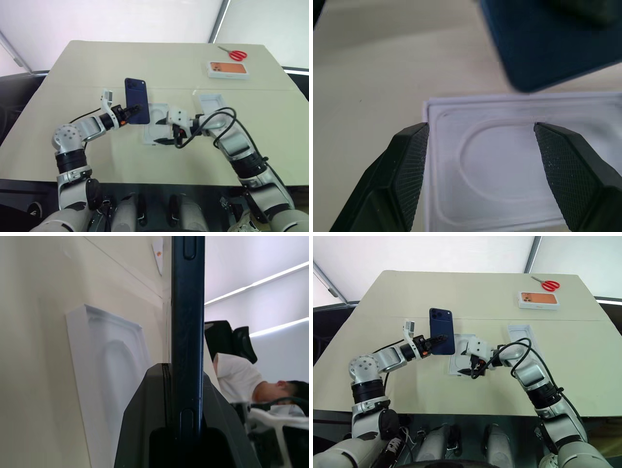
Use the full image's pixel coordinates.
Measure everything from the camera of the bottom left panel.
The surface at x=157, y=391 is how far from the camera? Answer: 6.9 cm
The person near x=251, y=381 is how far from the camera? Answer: 102.4 cm
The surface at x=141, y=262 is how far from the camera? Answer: 36.5 cm
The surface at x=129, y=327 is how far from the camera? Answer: 24.0 cm
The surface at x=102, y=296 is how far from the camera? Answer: 20.9 cm
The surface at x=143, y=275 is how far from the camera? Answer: 35.3 cm
